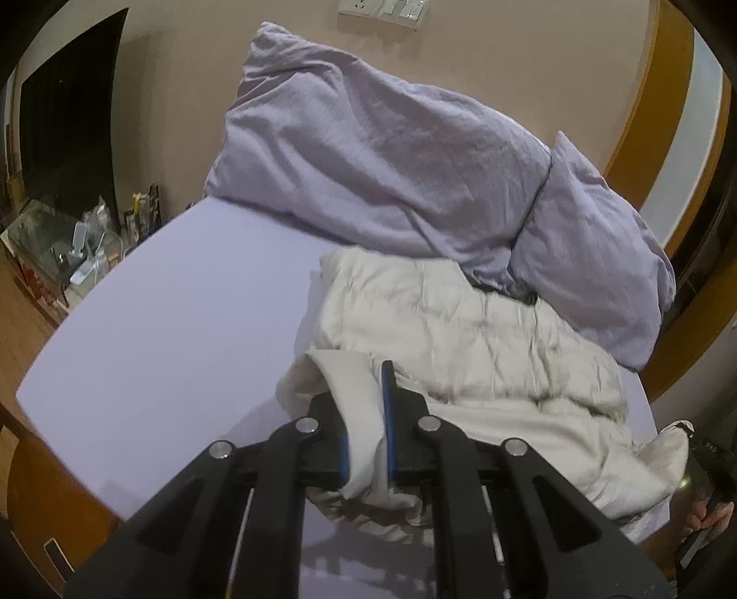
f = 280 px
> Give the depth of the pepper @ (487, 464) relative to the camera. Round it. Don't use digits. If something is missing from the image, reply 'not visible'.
not visible
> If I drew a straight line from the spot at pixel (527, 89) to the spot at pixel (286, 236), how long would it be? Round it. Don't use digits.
fifty-seven centimetres
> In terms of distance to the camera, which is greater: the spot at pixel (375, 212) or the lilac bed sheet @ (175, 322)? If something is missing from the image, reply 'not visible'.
the spot at pixel (375, 212)
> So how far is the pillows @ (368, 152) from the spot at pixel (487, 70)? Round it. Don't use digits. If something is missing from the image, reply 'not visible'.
thirty-two centimetres
